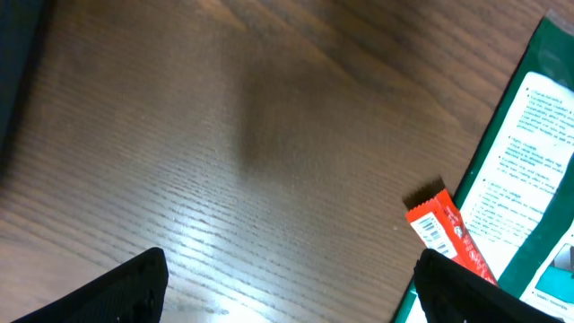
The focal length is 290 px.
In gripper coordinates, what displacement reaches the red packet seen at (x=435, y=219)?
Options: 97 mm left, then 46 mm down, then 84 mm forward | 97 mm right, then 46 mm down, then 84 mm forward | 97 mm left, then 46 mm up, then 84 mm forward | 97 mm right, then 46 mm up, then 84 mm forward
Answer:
97 mm right, then 46 mm down, then 84 mm forward
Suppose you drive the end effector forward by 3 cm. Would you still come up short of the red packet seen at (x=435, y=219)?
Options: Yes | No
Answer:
Yes
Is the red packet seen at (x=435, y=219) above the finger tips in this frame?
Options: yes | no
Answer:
yes
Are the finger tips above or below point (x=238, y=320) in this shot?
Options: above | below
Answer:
above
